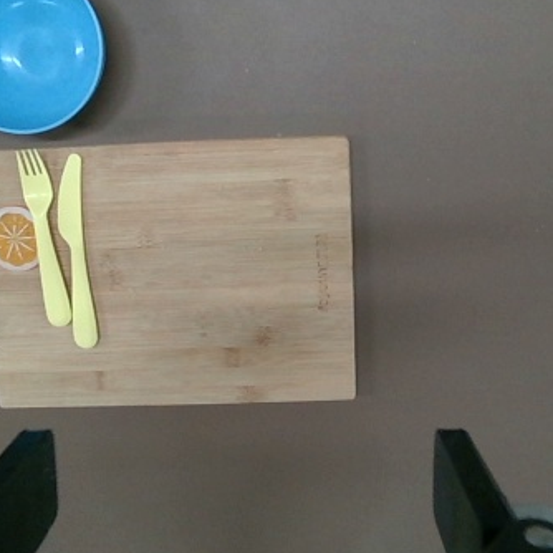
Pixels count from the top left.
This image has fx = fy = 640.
axial distance tip to the yellow knife at (70, 201): 39.3 centimetres.
EE vertical move in image to aim at the yellow knife at (70, 201): Up.
the yellow knife at (70, 201) offset from gripper (L/R): 17.7 centimetres to the left.
